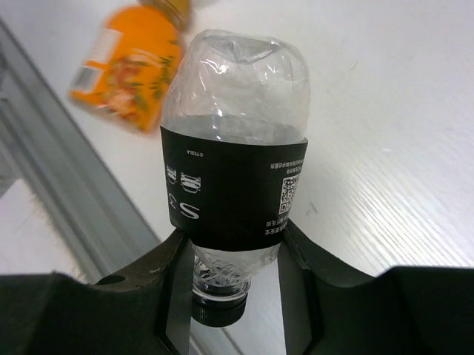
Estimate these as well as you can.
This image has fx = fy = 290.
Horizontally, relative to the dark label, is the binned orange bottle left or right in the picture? Left.
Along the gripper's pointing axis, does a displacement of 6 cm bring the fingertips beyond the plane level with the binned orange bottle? No.
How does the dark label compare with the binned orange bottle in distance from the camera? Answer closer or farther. Closer.
